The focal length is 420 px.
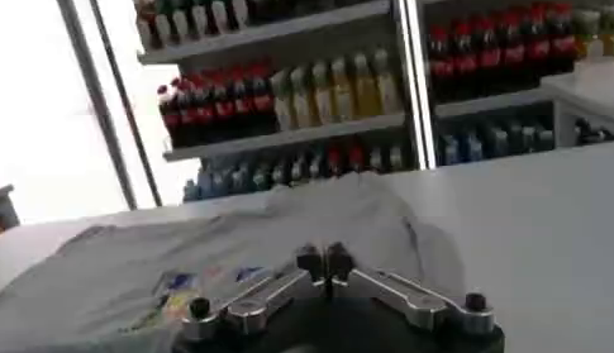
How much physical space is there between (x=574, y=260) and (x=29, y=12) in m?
2.643

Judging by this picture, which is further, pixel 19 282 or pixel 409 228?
pixel 19 282

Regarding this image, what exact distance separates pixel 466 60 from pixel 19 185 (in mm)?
2631

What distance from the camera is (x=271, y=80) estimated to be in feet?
4.755

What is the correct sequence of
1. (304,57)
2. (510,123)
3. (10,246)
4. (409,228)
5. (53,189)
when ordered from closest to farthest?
(409,228), (10,246), (510,123), (304,57), (53,189)

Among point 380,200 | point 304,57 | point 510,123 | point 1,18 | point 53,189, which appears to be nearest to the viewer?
point 380,200

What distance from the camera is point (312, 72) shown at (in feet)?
4.770

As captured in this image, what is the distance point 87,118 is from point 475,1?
6.642ft

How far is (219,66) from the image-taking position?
1.765 metres

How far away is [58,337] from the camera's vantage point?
0.436 metres

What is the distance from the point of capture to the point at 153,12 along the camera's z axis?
57.47 inches

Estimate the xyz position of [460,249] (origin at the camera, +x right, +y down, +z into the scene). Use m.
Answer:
(0.160, 0.076, 0.435)

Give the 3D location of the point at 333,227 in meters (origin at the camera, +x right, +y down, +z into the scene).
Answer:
(0.035, 0.065, 0.545)

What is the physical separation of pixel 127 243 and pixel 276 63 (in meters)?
1.235

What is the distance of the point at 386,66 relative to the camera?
1.353 metres

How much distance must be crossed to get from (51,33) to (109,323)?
228.2cm

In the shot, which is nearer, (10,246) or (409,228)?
(409,228)

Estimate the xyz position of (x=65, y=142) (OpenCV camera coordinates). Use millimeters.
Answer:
(-1385, -196, 2409)

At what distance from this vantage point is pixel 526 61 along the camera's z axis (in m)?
1.275

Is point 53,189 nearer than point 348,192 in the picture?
No

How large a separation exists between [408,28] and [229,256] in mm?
914

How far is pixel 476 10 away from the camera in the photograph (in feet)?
4.922

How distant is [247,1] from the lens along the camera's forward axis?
140.0 cm
